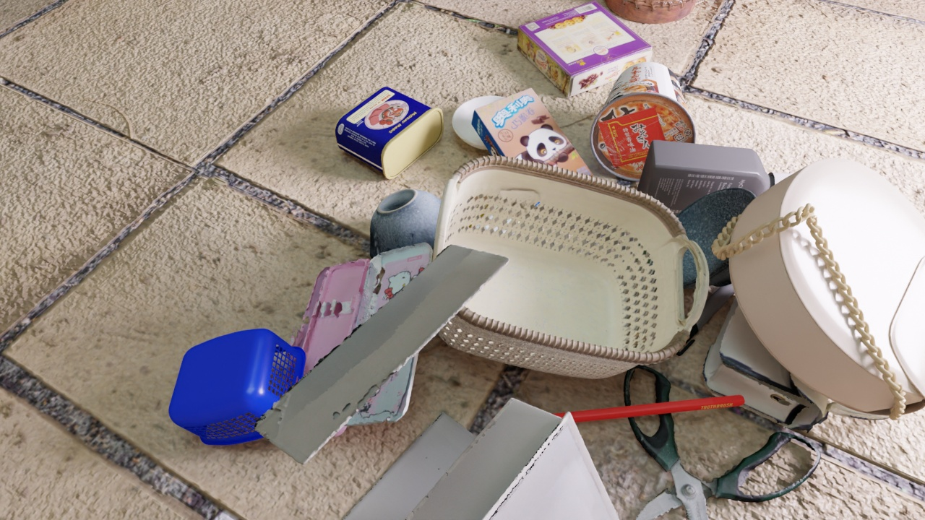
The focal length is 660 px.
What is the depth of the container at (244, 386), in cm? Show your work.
Opposite edges: (176, 376), (302, 376)
True size across the line of sight ~ 11.8 cm
Apparent size = 302 - 176 = 126 px
Depth = focal length * true size / apparent size = 660 * 11.8 / 126 = 61.8 cm
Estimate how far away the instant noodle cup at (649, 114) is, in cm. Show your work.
Opposite edges: (594, 151), (681, 90)
True size across the line of sight ~ 13.5 cm
Apparent size = sqrt((681 - 594)**2 + (151 - 90)**2) = 106 px
Depth = focal length * true size / apparent size = 660 * 13.5 / 106 = 84.1 cm
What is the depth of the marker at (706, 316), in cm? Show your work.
Opposite edges: (732, 286), (676, 354)
True size across the line of sight ~ 9.4 cm
Apparent size = sqrt((732 - 676)**2 + (354 - 286)**2) = 88 px
Depth = focal length * true size / apparent size = 660 * 9.4 / 88 = 70.5 cm
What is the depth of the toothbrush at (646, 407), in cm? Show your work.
Opposite edges: (572, 417), (744, 400)
True size across the line of sight ~ 16.2 cm
Apparent size = sqrt((744 - 572)**2 + (417 - 400)**2) = 173 px
Depth = focal length * true size / apparent size = 660 * 16.2 / 173 = 61.8 cm
